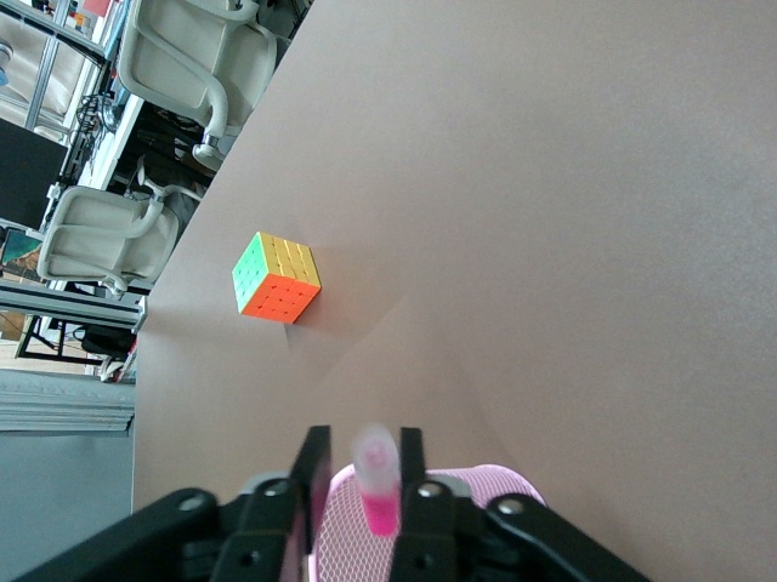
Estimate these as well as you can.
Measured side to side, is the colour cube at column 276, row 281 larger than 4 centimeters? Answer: yes
